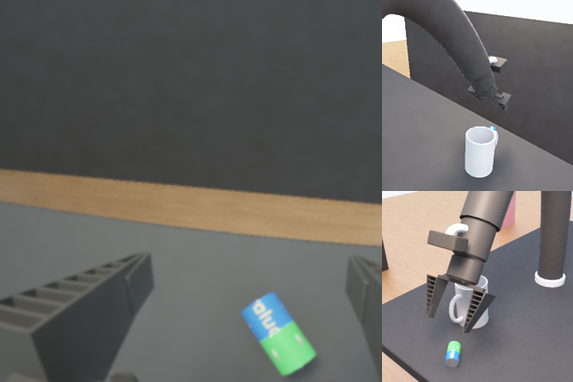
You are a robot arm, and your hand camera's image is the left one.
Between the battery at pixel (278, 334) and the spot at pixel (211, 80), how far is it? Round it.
approx. 48 cm
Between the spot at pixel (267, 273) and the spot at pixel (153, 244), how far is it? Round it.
approx. 9 cm
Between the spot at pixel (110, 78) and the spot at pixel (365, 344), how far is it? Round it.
approx. 61 cm
